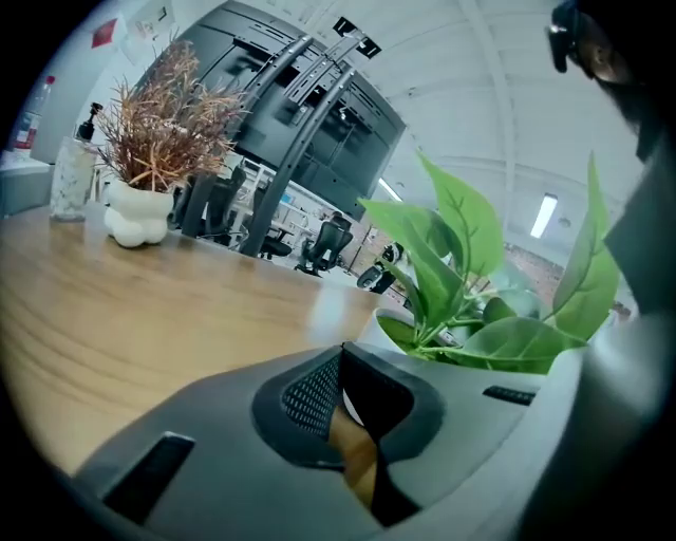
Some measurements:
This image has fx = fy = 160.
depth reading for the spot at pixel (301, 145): 0.416 m
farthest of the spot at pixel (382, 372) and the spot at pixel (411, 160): the spot at pixel (411, 160)
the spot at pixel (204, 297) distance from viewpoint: 0.151 m
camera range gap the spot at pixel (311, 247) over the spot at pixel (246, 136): 2.023 m
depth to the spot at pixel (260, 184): 2.372 m
